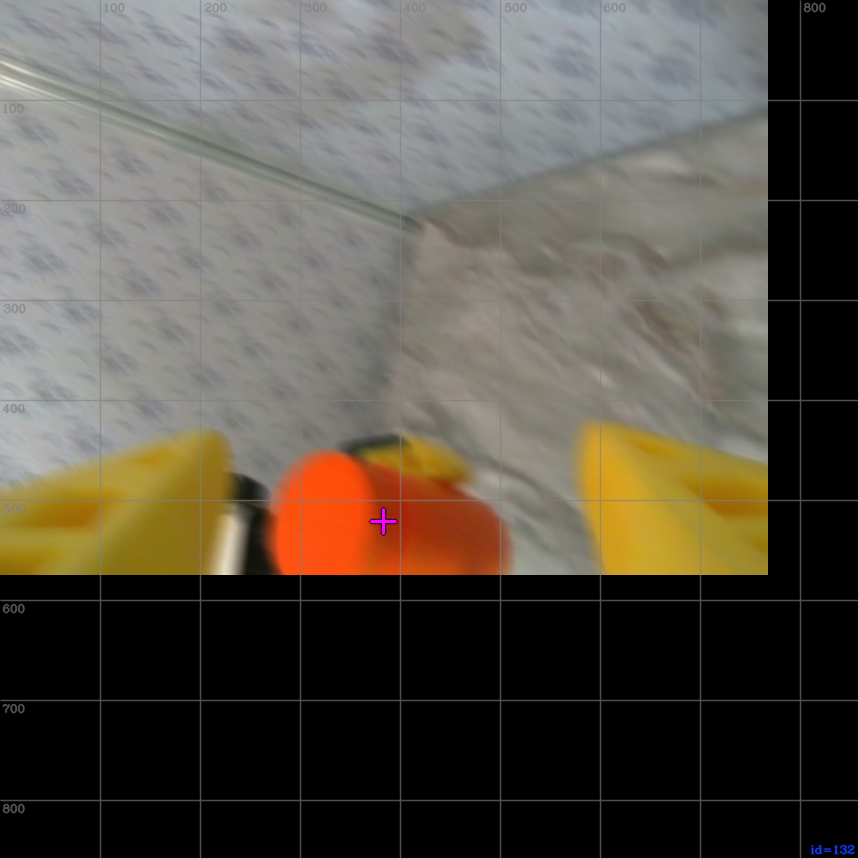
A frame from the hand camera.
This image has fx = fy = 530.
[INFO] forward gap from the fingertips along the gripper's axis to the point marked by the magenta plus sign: 6.6cm
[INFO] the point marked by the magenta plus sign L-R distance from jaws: 0.6cm left
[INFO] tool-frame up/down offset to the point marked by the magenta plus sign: 10.5cm down
